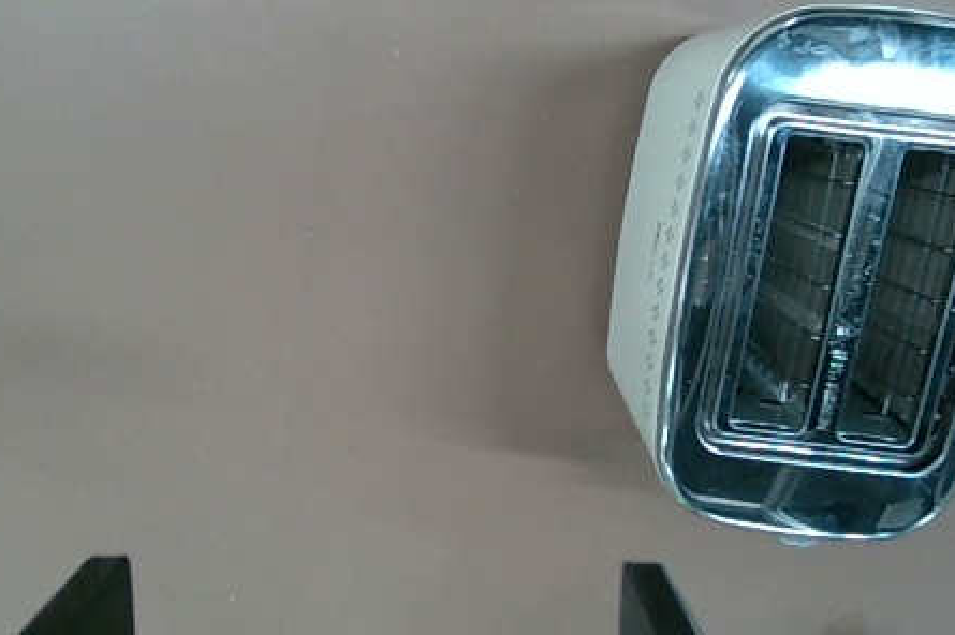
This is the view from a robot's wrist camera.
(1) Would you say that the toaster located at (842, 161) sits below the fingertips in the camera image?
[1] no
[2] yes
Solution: 1
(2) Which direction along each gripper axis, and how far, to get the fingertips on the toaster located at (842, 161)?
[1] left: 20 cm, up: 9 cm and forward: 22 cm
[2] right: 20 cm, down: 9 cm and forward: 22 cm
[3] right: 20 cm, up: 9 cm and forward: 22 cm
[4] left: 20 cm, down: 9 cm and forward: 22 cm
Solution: 3
